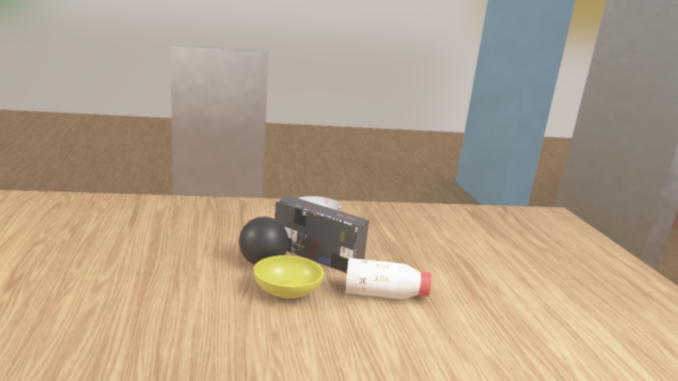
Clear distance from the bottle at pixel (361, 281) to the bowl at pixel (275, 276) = 3 centimetres
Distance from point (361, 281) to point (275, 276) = 11 centimetres
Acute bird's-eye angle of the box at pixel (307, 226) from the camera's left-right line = 33 deg
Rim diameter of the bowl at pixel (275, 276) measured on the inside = 8 centimetres
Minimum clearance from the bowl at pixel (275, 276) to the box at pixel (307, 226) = 5 centimetres
